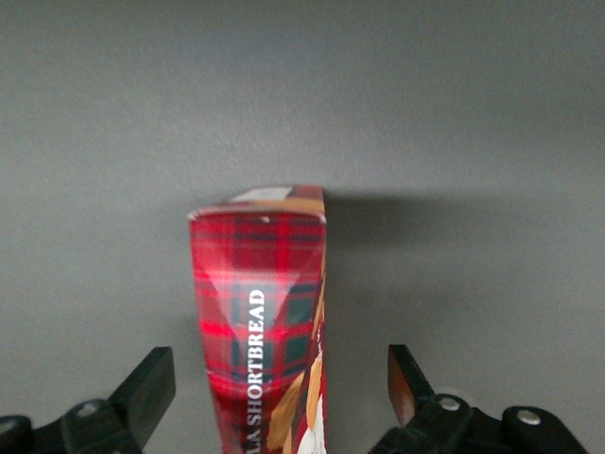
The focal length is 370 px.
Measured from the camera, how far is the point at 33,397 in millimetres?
231

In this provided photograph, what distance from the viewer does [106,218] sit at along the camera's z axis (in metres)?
0.212

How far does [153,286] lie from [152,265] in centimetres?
1.3

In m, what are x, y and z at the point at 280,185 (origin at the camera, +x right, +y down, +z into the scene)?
(-0.014, -0.026, 0.208)

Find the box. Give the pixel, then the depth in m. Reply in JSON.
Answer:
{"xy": [260, 313], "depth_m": 0.112}

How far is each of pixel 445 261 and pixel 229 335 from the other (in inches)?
5.81

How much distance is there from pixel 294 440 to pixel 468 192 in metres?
0.157

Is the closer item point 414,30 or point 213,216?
point 213,216

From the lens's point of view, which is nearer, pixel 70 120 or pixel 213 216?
pixel 213 216

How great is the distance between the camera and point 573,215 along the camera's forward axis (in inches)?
8.26

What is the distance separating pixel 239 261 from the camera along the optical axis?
4.36 inches

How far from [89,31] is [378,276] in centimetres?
20.9

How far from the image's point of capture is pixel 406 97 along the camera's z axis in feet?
0.656

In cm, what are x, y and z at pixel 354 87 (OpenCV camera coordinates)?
(2.7, -7.9, 19.9)

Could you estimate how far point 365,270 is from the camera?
21.6 cm

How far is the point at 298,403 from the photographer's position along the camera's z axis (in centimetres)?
12.8

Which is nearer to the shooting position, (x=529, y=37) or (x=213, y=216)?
(x=213, y=216)

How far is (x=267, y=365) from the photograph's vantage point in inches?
4.46
